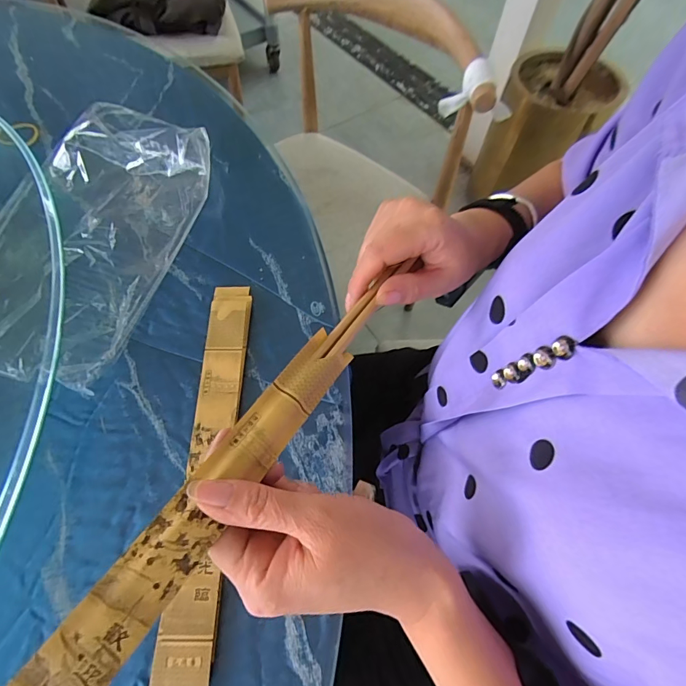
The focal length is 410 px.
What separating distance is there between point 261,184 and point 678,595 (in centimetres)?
43.4

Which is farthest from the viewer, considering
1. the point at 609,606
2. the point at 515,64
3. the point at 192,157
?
the point at 515,64

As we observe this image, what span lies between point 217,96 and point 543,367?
1.644 feet

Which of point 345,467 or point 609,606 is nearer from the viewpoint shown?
point 609,606

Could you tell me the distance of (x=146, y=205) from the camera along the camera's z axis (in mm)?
396

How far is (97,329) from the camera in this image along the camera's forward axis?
339 mm

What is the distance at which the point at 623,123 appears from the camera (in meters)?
0.301

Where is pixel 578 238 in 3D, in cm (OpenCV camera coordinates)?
(12.3, -5.6, 22.2)

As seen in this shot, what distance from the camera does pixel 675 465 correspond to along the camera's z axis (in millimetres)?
165

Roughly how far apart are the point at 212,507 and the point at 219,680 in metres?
0.134

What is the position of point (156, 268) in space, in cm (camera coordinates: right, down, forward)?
(-17.3, -6.9, 36.4)

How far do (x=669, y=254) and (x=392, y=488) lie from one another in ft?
1.085

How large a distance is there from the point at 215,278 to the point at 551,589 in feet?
1.066

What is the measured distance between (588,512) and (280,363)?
0.727ft

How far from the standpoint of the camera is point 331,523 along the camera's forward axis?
0.189 meters

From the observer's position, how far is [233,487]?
19.0cm

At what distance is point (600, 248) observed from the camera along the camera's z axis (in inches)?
8.58

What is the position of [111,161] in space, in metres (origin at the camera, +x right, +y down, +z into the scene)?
(-0.231, -0.180, 0.388)

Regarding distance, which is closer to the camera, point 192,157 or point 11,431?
point 11,431

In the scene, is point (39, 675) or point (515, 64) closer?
point (39, 675)

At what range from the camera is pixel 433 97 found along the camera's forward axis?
1.727m

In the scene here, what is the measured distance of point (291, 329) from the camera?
13.71 inches

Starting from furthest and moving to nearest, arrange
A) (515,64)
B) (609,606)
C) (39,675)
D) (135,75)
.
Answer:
(515,64)
(135,75)
(609,606)
(39,675)
